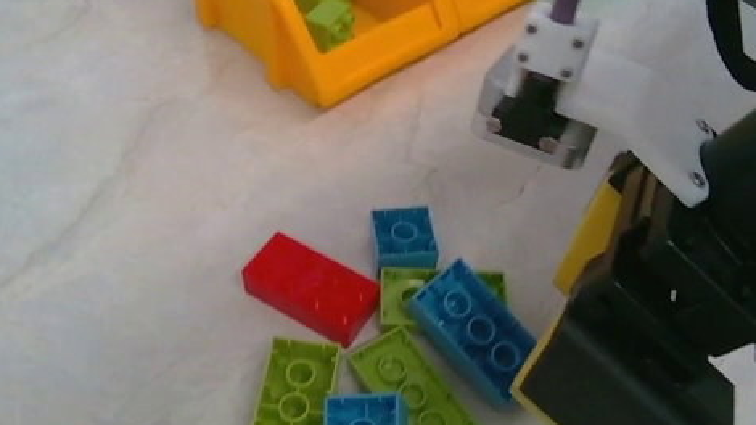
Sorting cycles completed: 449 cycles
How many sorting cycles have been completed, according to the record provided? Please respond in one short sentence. A total of 449 sorting cycles have been completed.
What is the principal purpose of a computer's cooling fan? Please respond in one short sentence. A cooling fan moves air through the computer to prevent its components from overheating.
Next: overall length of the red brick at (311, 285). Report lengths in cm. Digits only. 6.7
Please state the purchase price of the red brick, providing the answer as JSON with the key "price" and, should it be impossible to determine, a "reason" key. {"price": null, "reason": "The purchase price cannot be determined from the photograph."}
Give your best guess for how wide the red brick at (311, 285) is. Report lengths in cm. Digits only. 3.5
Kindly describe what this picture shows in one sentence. The picture shows red, blue and lime green toy bricks on a pale, marbled surface, with a yellow-orange container behind them and part of a black and white mechanical device at the right.
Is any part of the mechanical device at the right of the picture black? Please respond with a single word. Yes
